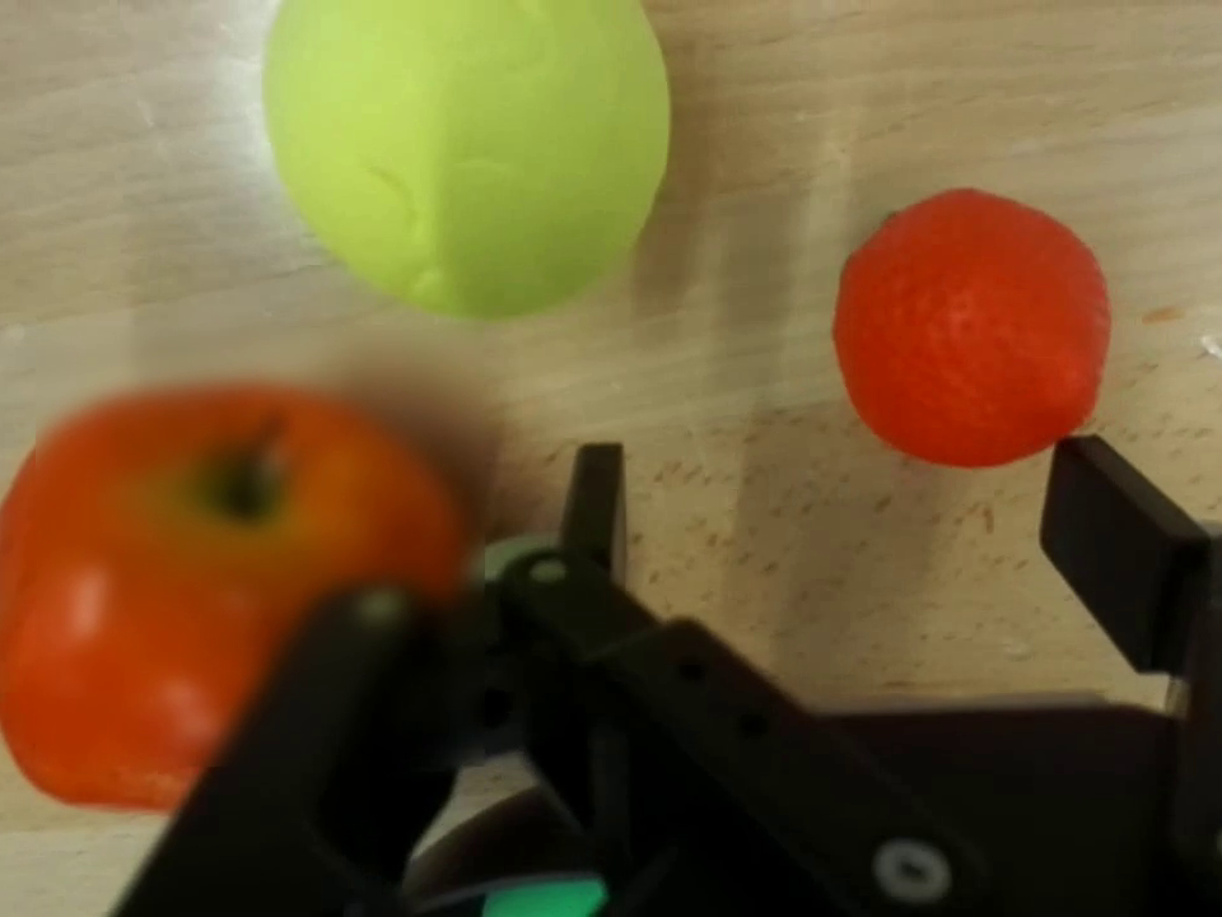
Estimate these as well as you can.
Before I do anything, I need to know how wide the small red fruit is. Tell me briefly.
The small red fruit: about 4.1 cm.

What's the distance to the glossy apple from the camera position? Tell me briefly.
13.9 cm.

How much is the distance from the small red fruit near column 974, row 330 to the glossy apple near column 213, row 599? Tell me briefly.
Around 11.9 cm, point to point.

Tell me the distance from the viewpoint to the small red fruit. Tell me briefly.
Estimated at 13.4 cm.

